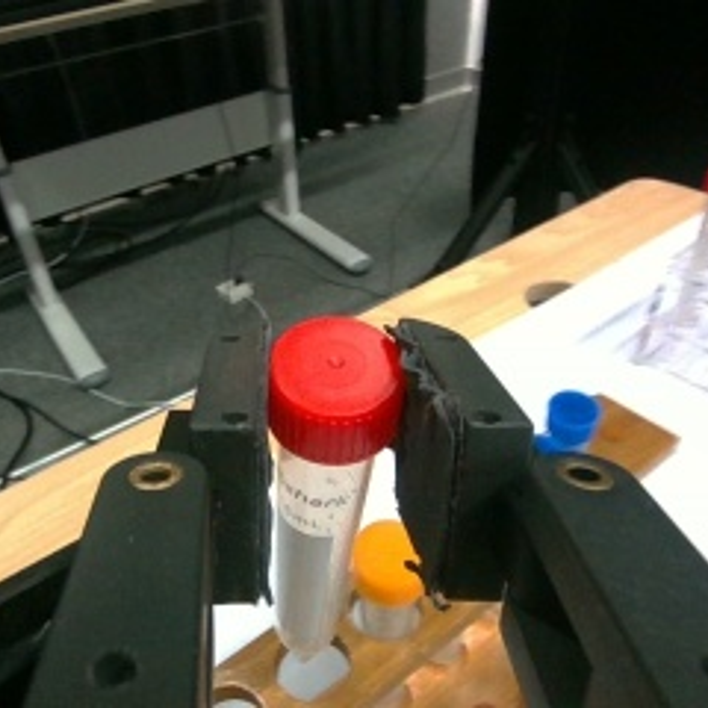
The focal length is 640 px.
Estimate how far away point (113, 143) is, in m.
1.587
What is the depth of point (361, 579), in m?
0.170
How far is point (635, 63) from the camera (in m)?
1.253
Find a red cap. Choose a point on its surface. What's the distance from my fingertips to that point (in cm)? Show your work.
Where the fingertips would meet: at (326, 397), depth ~ 11.4 cm
Red cap: at (334, 390), depth ~ 8.1 cm
Ahead = object depth - fingertip depth = 8.1 - 11.4 = -3.3 cm
Right of the fingertips ~ -0.2 cm
Down from the fingertips ~ -0.3 cm
Total distance = sqrt(ahead**2 + right**2 + down**2) = sqrt((-3.3)**2 + (-0.2)**2 + (-0.3)**2) = 3.3 cm
